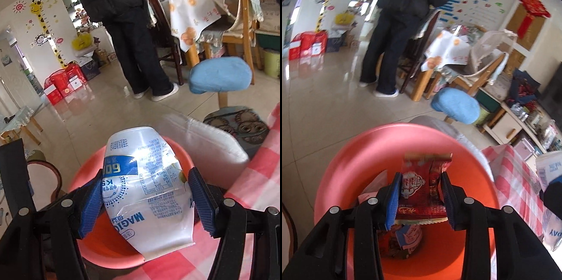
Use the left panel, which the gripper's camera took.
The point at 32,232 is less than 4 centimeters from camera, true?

no

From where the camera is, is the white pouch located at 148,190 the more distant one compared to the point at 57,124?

no

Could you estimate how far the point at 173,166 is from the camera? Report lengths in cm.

11.0 centimeters

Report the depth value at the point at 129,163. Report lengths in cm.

10.6 centimeters

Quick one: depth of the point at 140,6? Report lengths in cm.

82.4 centimeters

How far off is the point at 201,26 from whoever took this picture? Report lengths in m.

0.906 meters

